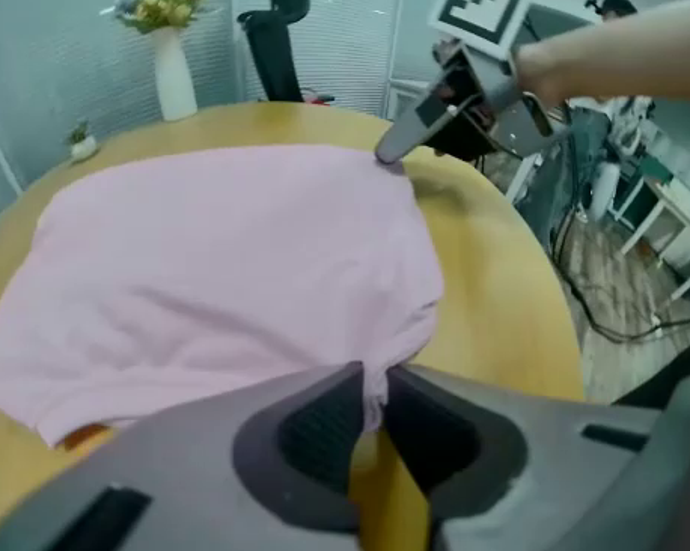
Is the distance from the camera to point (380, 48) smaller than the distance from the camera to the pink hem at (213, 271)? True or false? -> False
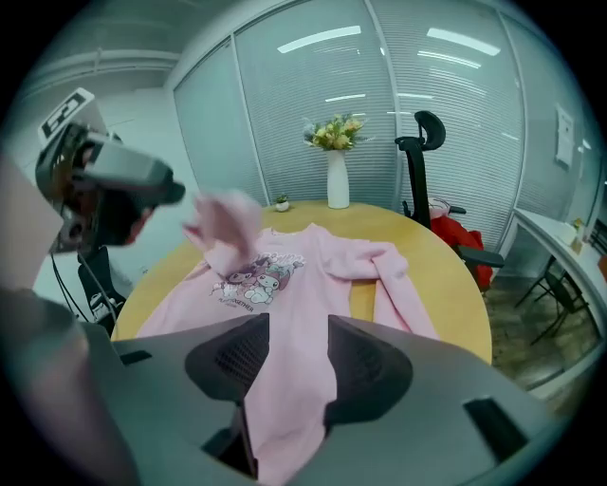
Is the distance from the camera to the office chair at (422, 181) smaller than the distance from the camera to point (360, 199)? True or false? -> True
